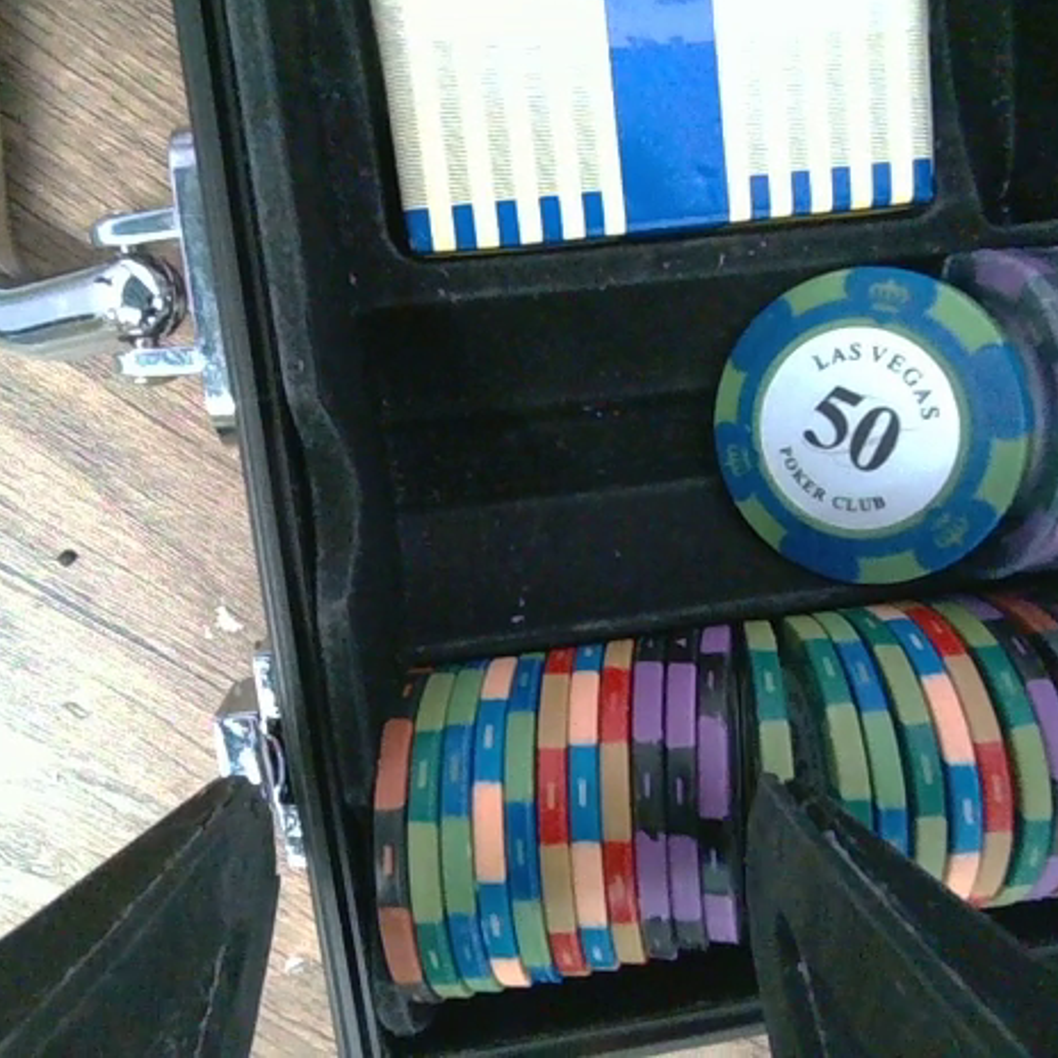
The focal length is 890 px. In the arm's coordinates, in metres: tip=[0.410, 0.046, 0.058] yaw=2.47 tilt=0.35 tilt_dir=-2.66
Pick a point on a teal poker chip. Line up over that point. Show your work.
Teal poker chip: at (876, 409)
Going straight down, the gripper lands at: (514, 831)
Gap right in the picture ≈ 0.046 m
Gap up in the picture ≈ 0.045 m
Picture right, in the arm's axes = (cos(yaw), sin(yaw)) = (cos(2.47), sin(2.47)) = (-0.783, 0.622)
Picture up, in the arm's axes = (-sin(yaw), cos(yaw)) = (-0.622, -0.783)
Move = gap right × picture right + gap up × picture up = 0.046 × (-0.783, 0.622) + 0.045 × (-0.622, -0.783) = (-0.064, -0.007) m
New position = tip + move = (0.410, 0.046) + (-0.064, -0.007) = (0.346, 0.039) m
Distance to move = √((-0.064)² + (-0.007)²) = 0.064 m
Lined up already (within 0.02 m)? 0.064 ≥ 0.02, so no
